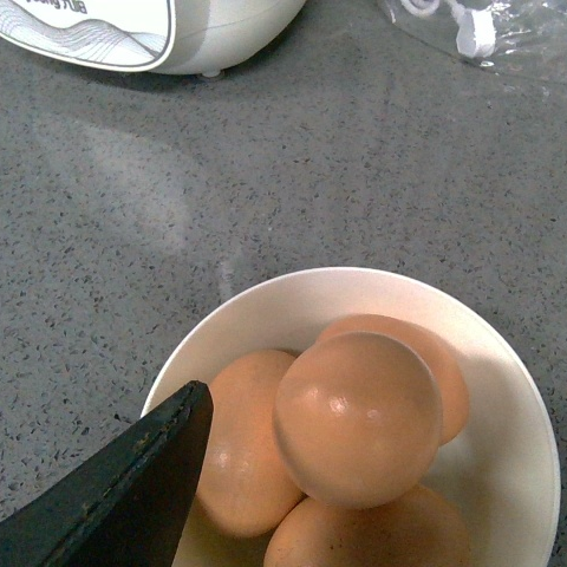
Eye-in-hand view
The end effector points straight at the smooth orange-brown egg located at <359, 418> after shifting 7 mm to the left and 4 mm down.
